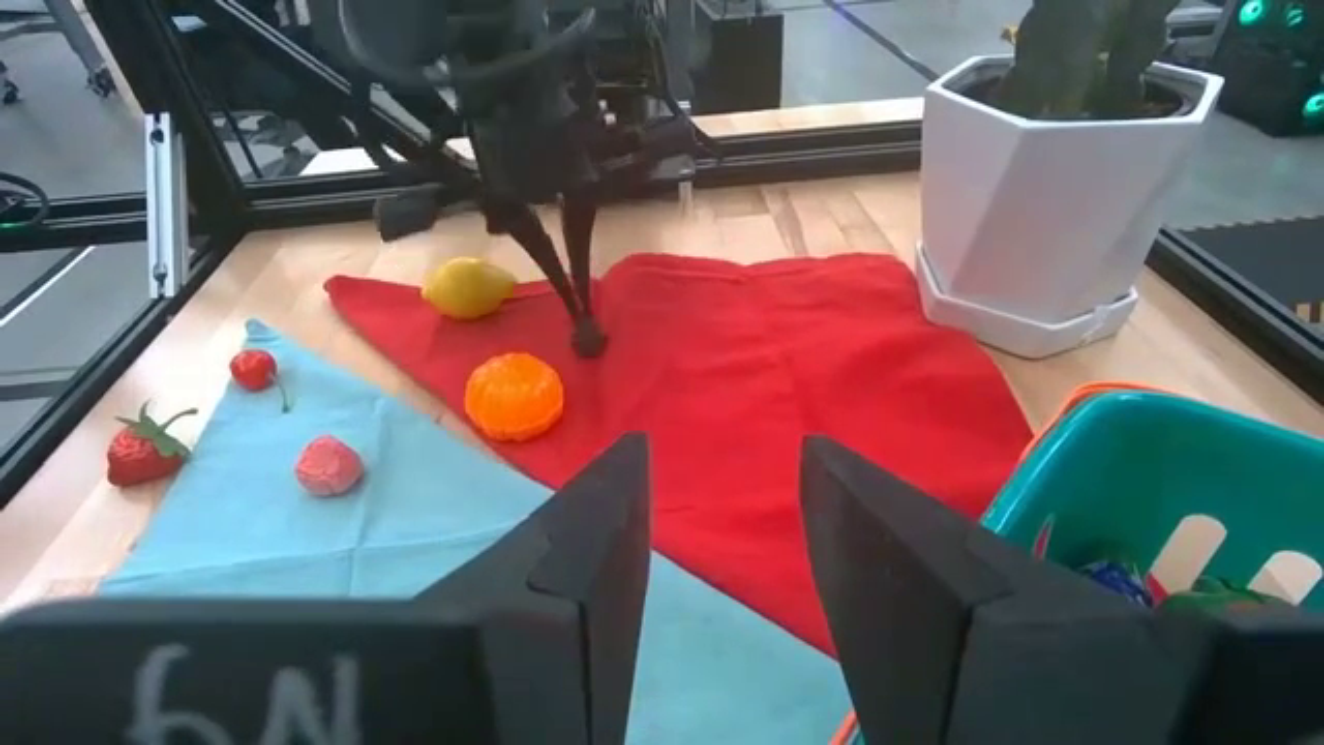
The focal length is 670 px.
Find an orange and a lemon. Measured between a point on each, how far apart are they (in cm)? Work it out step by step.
Orange: pixel (512, 390), depth ≈ 36.4 cm
Lemon: pixel (466, 286), depth ≈ 44.9 cm
Gap across the image ≈ 8.3 cm
Depth gap = 44.9 − 36.4 = 8.5 cm
Distance = √(gap across the image² + depth gap²) = √(8.3² + 8.5²) = 11.9 cm
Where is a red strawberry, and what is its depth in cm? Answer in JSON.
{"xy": [145, 456], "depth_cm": 35.5}
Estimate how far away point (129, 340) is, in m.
0.479
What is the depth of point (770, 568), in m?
0.297
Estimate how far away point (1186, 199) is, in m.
2.291
